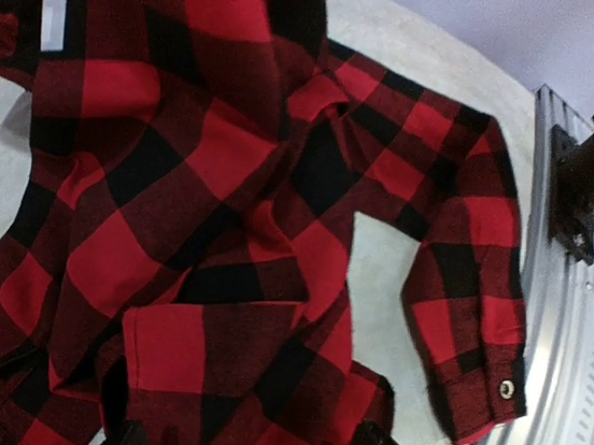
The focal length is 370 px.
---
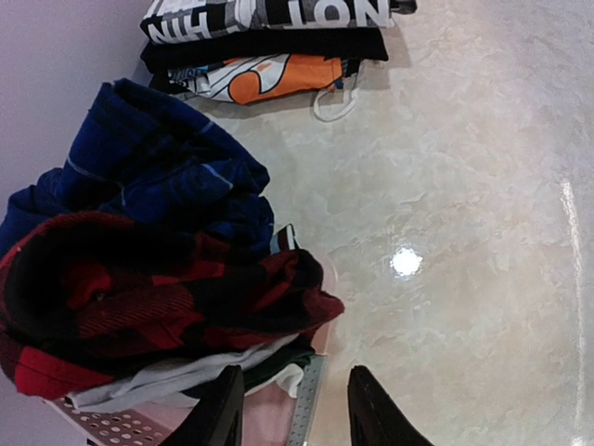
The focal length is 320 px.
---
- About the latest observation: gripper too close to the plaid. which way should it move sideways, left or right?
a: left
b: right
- b
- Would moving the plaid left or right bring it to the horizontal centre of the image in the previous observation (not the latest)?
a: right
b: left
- a
